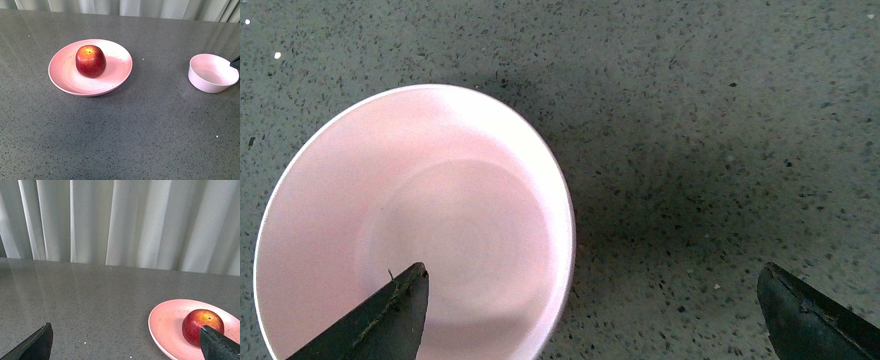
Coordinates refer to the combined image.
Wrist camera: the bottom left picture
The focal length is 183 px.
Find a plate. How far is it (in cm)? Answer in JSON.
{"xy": [167, 326], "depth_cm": 44.5}
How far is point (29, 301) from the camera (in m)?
0.540
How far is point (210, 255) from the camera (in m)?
0.673
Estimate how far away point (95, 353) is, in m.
0.378
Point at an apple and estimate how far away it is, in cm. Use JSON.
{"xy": [199, 323], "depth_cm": 36.5}
